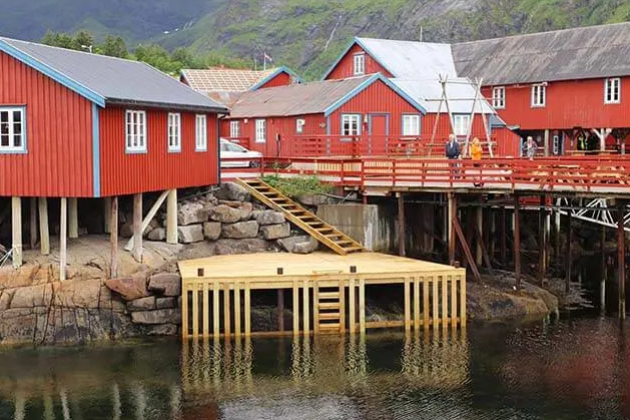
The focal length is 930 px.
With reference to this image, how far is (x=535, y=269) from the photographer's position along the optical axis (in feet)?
119

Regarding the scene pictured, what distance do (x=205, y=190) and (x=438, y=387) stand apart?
568 inches

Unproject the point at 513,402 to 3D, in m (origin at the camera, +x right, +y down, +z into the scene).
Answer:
(4.54, 4.42, 21.48)

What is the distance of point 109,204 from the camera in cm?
3020

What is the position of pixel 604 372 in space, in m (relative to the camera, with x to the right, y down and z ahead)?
(7.38, 4.14, 24.00)

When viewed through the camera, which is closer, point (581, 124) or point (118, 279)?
point (118, 279)

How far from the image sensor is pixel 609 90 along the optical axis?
46137 millimetres

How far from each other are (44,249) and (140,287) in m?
3.62

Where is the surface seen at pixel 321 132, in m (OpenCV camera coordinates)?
(0.27, -3.57, 42.95)

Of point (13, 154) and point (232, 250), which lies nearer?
point (13, 154)

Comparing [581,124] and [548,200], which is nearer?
[548,200]

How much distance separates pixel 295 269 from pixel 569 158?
11040 millimetres

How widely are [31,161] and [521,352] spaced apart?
590 inches

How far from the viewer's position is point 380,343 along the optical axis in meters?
26.8

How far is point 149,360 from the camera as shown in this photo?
24754mm

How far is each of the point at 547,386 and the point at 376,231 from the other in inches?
503

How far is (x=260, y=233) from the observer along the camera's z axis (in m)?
32.6

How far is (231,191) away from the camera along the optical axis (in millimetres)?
33995

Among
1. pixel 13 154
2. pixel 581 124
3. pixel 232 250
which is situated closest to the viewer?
pixel 13 154

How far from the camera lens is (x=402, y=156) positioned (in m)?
41.2

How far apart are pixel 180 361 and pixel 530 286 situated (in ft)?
44.1

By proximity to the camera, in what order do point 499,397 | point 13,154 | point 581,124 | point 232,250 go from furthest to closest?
1. point 581,124
2. point 232,250
3. point 13,154
4. point 499,397

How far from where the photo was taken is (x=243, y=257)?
3096 cm
